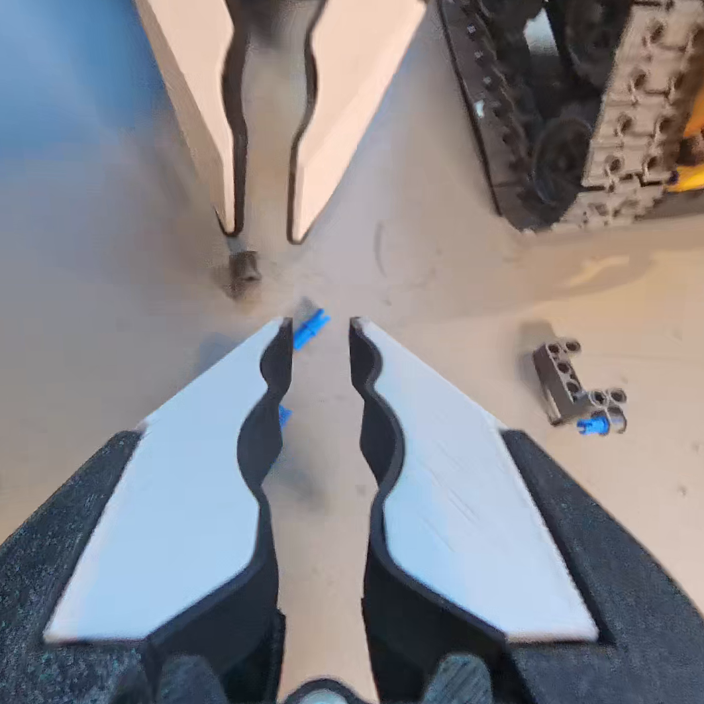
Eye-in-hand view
Work out how far the surface at (79, 305) is from the surface at (101, 181). Around 4.1 centimeters
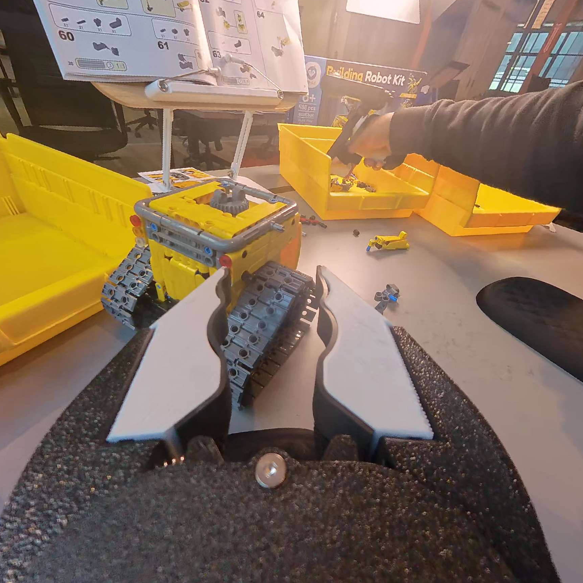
Work out how far the surface at (451, 388) is from the surface at (413, 132). Around 48.8 centimeters
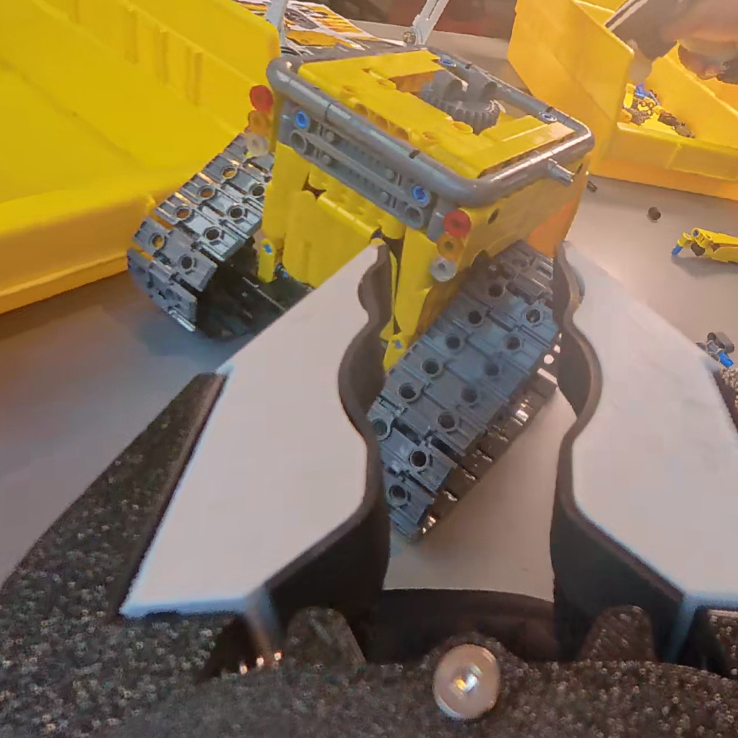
Work out how far the surface at (154, 33) is from the surface at (493, 98). Around 17.6 centimeters
